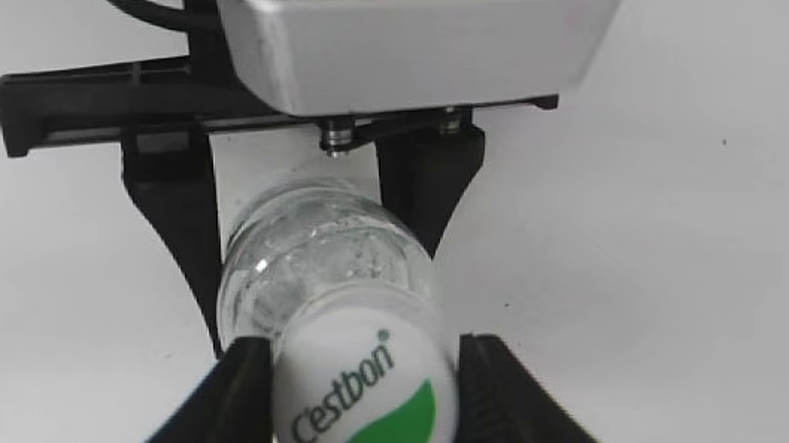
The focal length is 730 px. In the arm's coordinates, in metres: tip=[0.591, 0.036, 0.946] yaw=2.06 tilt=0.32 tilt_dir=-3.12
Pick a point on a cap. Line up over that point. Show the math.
Cap: pixel (364, 416)
Spot straight below the gripper: (367, 393)
Error right in the picture ≈ -0.002 m
Error up in the picture ≈ -0.001 m
Picture right, in the arm's axes = (cos(yaw), sin(yaw)) = (cos(2.06), sin(2.06)) = (-0.470, 0.883)
Picture up, in the arm's axes = (-sin(yaw), cos(yaw)) = (-0.883, -0.470)
Move = error right × picture right + error up × picture up = -0.002 × (-0.470, 0.883) + (-0.001) × (-0.883, -0.470) = (0.002, -0.001) m
Goal = tip + move = (0.591, 0.036) + (0.002, -0.001) = (0.593, 0.035) m
Distance to move = √(0.002² + (-0.001)²) = 0.002 m
Lined up already (within 0.02 m)? 0.002 < 0.02, so yes
